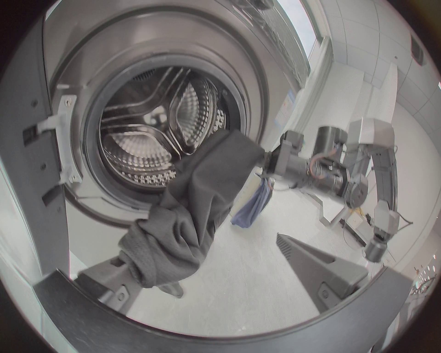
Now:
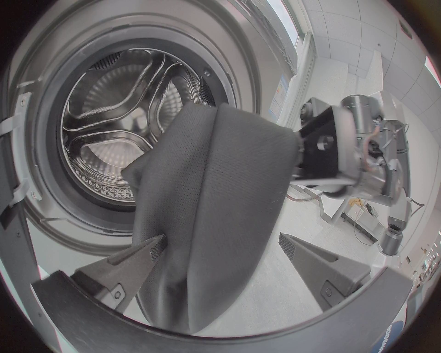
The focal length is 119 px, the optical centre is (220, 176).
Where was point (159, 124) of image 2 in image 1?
[177, 120]
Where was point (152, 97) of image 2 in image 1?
[173, 96]
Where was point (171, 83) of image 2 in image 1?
[190, 83]
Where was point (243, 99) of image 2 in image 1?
[252, 112]
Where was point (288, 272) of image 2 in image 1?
[279, 266]
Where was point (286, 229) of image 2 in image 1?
[284, 229]
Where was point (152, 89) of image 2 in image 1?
[173, 88]
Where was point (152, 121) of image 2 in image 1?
[171, 118]
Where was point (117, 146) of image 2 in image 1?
[138, 138]
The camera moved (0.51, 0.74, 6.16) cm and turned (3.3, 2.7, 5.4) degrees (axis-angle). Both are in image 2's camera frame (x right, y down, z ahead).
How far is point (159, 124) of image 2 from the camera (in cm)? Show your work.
In image 1: (177, 120)
Lens distortion: too large to triangulate
Depth by eye ≈ 37.1 cm
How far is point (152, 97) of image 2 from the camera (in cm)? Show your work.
In image 1: (173, 96)
Lens distortion: too large to triangulate
Depth by eye ≈ 30.9 cm
